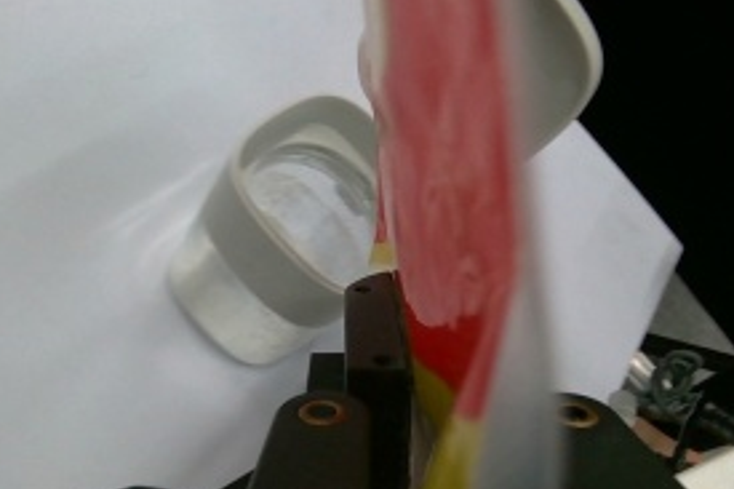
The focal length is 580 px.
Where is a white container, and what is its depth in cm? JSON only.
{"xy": [276, 249], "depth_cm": 19.5}
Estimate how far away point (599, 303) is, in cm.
42.5
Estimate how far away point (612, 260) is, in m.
0.448
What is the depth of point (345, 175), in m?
0.248
